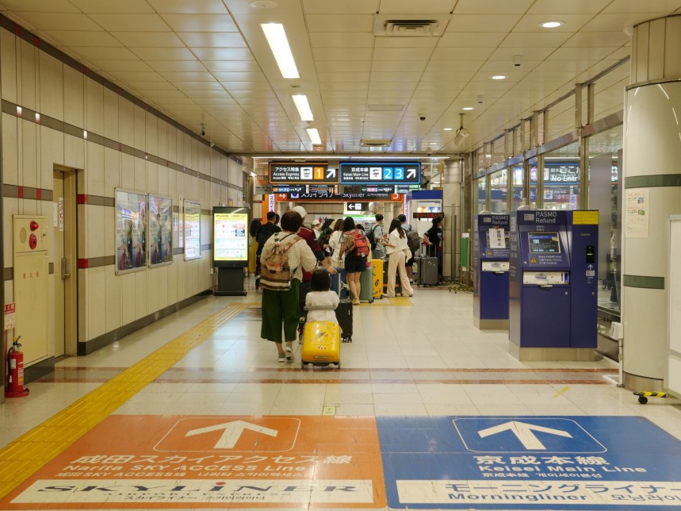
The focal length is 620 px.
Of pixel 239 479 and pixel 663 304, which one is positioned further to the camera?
pixel 663 304

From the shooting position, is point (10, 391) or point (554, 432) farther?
point (10, 391)

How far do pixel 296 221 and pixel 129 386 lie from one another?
2.30 m

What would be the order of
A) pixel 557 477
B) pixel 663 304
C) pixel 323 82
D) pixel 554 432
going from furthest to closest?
1. pixel 323 82
2. pixel 663 304
3. pixel 554 432
4. pixel 557 477

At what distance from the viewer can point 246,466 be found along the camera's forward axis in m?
3.81

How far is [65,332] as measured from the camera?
716 centimetres

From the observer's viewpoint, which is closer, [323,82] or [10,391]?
[10,391]

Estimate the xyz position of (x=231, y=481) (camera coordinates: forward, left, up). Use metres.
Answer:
(3.59, 0.63, -1.30)

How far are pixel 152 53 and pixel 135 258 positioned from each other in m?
3.15

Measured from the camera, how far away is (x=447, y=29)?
5.86m

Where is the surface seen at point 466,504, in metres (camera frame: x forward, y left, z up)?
(3.27, -0.66, -1.31)

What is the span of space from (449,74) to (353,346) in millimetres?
3511

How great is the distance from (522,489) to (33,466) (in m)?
2.92

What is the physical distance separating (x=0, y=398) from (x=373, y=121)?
746cm

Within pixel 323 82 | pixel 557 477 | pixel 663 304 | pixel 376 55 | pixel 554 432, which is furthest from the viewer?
pixel 323 82

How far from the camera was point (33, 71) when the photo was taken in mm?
6013

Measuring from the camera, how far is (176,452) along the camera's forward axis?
4.04 meters

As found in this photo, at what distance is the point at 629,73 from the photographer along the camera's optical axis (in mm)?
7202

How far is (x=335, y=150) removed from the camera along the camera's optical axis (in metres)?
15.0

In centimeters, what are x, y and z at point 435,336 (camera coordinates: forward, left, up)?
(831, -127, -109)

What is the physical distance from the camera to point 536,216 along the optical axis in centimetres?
691

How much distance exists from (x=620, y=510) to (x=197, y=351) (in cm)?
518

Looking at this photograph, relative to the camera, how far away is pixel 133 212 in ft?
28.4
